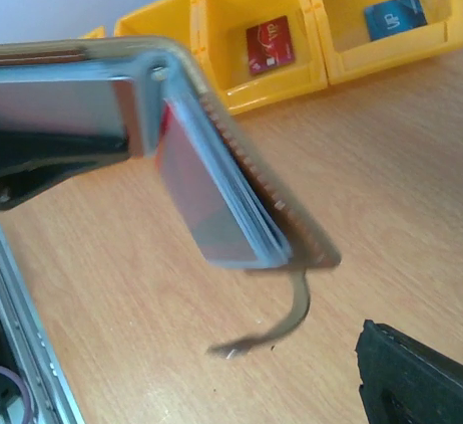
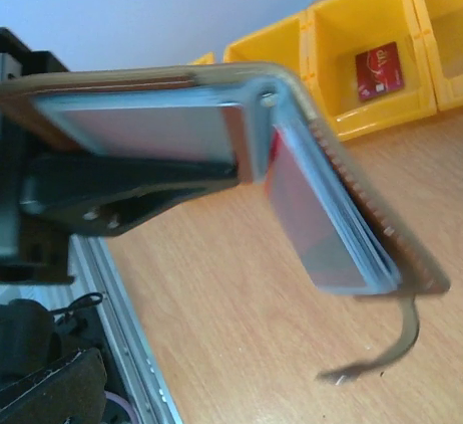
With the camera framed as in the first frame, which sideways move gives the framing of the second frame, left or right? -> left
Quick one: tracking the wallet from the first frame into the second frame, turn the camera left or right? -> right
